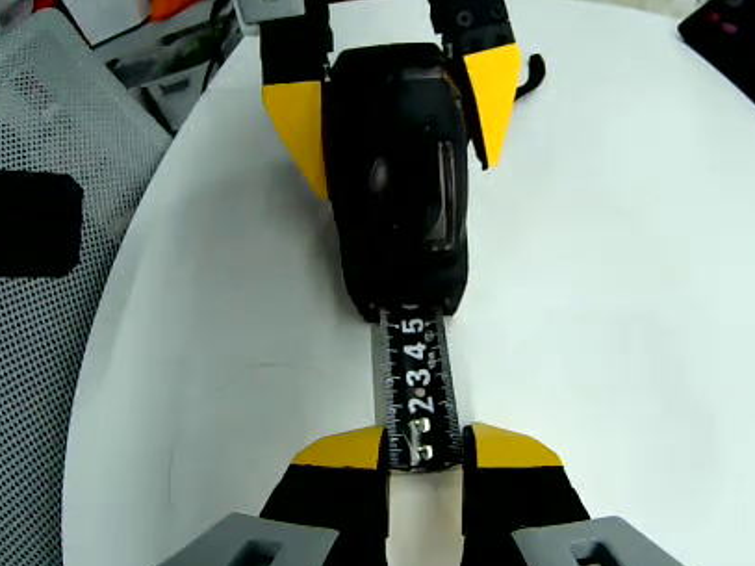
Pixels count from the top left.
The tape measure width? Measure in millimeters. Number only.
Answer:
24
